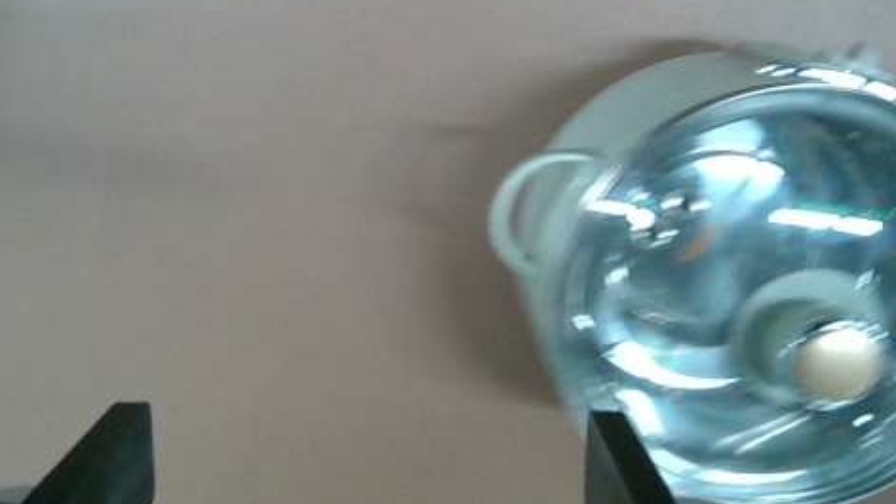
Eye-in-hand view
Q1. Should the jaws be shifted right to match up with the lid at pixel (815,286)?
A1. yep

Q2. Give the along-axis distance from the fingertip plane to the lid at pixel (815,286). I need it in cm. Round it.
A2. 19 centimeters.

